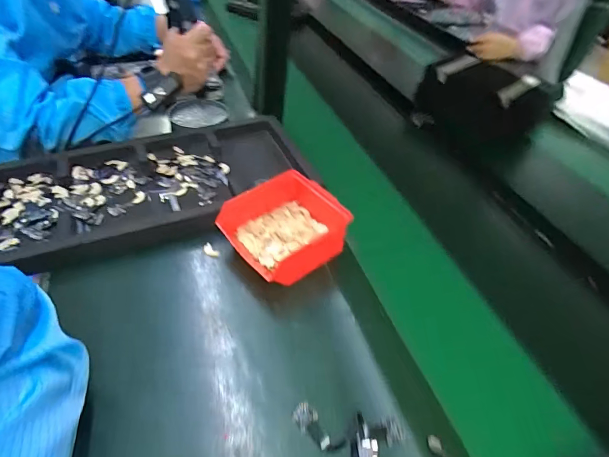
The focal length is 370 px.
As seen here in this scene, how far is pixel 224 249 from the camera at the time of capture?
1.638 feet

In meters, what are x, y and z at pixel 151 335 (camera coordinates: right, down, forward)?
(-0.169, 0.118, 0.405)

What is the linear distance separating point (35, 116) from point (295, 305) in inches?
19.18

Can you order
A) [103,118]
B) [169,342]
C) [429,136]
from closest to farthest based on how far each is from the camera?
1. [169,342]
2. [103,118]
3. [429,136]

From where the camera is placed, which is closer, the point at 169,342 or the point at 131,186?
the point at 169,342

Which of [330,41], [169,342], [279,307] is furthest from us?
[330,41]

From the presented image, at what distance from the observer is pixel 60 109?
571 mm

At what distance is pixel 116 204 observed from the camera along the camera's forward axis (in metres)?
0.524

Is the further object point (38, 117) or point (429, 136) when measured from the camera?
point (429, 136)

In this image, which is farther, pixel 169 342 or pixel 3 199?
pixel 3 199

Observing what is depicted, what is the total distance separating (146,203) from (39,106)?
0.228m

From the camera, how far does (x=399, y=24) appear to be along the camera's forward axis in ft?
4.600

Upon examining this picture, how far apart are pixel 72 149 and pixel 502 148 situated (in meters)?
0.892

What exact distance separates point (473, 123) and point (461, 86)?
0.098 meters

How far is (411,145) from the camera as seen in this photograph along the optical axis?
97.0 cm

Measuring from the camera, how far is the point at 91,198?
0.524 meters

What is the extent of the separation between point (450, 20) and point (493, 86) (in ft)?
1.810

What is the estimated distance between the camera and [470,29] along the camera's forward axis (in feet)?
3.959

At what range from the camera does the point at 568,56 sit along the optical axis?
2.603 feet

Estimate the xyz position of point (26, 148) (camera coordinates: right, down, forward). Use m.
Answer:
(-0.431, -0.123, 0.558)

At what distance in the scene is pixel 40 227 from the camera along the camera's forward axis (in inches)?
18.84

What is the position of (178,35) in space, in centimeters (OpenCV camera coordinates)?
(-21.2, -32.5, 61.9)

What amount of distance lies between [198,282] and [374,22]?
1343 millimetres
